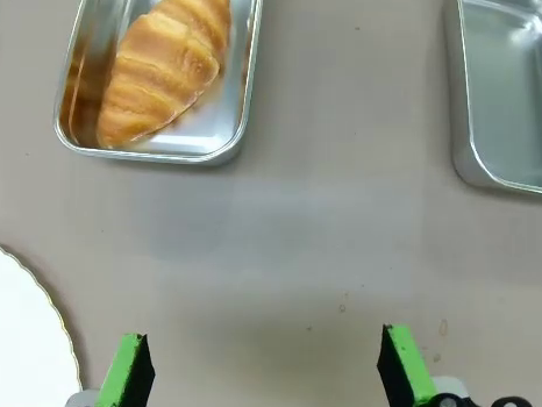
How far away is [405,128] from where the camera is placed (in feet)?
0.965

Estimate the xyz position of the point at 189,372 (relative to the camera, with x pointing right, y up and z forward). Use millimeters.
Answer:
(-58, -121, 280)

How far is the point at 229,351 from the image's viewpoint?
281 millimetres

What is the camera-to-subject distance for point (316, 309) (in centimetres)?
28.2

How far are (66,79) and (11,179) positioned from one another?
0.366 feet

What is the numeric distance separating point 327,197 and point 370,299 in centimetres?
7.7

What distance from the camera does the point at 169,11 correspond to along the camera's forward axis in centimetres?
26.4

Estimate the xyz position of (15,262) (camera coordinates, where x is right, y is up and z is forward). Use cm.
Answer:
(-19.4, -4.3, 27.8)

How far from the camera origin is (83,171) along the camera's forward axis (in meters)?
0.300

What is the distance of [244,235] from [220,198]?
0.031 m

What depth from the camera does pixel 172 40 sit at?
26.1cm

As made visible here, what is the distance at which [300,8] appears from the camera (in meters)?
0.308

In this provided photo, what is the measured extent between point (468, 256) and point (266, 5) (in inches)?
9.61

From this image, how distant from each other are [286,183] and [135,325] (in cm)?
14.9

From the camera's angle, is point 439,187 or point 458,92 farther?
point 439,187

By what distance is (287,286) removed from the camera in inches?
11.22

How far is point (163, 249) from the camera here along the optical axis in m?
0.291

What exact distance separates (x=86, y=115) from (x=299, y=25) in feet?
0.569

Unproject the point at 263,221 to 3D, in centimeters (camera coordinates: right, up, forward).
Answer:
(-0.5, -1.2, 29.1)
